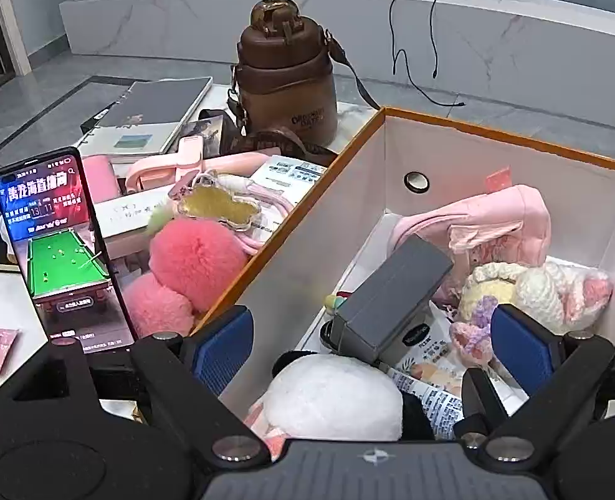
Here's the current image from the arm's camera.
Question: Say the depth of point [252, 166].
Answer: ~18.8 inches.

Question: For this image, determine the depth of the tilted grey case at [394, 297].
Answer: ~10.2 inches.

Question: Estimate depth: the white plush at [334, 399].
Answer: ~9.5 inches.

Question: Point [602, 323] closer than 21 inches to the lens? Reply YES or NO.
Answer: YES.

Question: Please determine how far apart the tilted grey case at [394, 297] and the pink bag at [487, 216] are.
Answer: ~3.9 inches.

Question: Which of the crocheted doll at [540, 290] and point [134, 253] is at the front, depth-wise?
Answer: The crocheted doll at [540, 290].

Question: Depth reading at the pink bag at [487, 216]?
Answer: ~11.8 inches.

